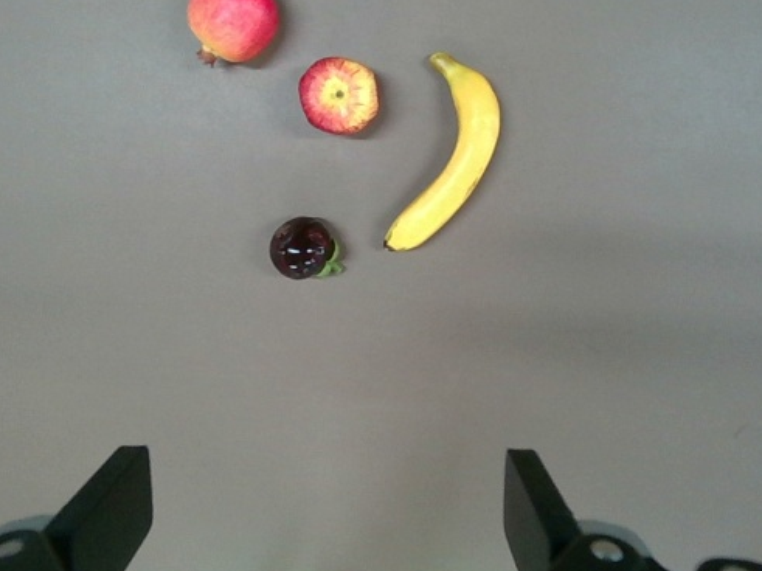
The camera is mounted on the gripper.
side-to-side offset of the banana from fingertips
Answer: 68 millimeters to the right
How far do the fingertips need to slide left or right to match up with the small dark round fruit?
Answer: 48 millimeters to the left
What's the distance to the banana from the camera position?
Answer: 564 millimeters
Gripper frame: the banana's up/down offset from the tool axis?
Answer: 63 millimeters up
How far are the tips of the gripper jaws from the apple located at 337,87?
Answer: 416 millimeters
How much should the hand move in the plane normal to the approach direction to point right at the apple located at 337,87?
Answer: 14 millimeters to the left / 174 millimeters up
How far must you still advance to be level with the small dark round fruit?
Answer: 406 millimeters
